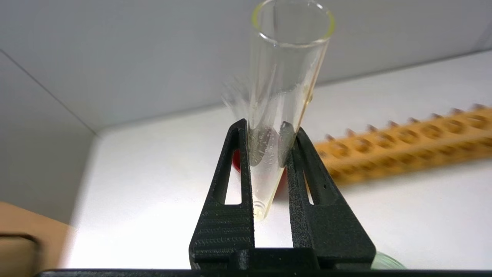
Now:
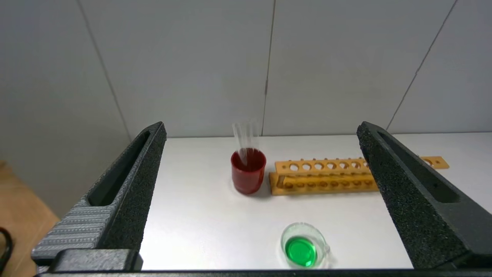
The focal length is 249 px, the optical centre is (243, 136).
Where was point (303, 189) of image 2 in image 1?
[356, 176]
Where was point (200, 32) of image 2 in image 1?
out of view
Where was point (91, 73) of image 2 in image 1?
out of view
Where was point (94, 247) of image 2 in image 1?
on the gripper
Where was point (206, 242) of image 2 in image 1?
out of view
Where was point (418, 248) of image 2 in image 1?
on the gripper
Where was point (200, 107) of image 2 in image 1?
[172, 74]
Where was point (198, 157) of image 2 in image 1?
[190, 148]
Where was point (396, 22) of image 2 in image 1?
out of view
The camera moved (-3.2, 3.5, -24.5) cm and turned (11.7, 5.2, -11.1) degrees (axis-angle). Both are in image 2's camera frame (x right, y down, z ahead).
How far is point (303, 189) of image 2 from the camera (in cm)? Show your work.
Match in image 1: (356, 176)
Lens distortion: small
Corrected for the turn = (356, 176) rotated by (-11.7, -5.2, 11.1) degrees = (321, 248)
Shift in y = 248 - 189 = 59 px
Pixels from centre = 248 - 136 = 112 px
Depth = (focal length × move down - pixels from centre × move ahead) / shift = (249 × 3.5 - 112 × (-24.5)) / 59 = (871.5 - (-2744)) / 59 = 3615.5 / 59 = 61.3 cm
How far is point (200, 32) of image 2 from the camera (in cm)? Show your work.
Match in image 1: out of view, so can't triangulate
Estimated depth ≈ 55.4 cm
